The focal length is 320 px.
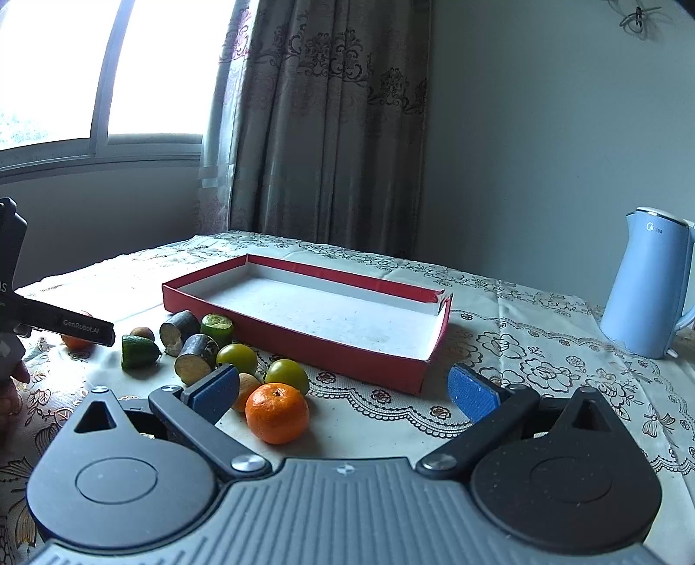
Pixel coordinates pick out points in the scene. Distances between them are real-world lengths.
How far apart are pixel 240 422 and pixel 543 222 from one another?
1176 millimetres

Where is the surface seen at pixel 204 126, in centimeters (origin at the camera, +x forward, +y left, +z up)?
(85.6, 43.8, 50.9)

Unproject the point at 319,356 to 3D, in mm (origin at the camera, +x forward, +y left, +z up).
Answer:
(287, 23, -59)

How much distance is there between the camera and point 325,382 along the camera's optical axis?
0.278 m

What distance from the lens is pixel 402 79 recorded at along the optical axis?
1.139 m

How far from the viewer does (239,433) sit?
204 mm

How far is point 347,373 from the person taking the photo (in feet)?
0.931

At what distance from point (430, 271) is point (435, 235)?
77.7cm

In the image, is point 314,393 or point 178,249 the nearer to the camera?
point 314,393

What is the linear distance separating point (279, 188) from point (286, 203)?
64mm

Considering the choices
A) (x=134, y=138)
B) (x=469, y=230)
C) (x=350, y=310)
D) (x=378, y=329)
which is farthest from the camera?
(x=469, y=230)

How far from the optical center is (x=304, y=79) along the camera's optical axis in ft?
2.831

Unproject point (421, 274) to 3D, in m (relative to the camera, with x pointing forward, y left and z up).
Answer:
(0.621, -0.147, 0.031)

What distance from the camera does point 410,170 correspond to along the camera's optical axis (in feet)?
4.400

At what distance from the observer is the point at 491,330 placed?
407mm

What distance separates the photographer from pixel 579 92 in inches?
31.70

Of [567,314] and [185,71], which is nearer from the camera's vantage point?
[567,314]

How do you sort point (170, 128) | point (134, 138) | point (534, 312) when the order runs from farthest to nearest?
point (170, 128) → point (134, 138) → point (534, 312)

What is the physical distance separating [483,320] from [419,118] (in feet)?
3.800

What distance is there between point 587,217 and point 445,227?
1.983 feet

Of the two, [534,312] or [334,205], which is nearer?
[534,312]

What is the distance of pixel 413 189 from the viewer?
1367 millimetres

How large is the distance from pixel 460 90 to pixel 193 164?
1.102m
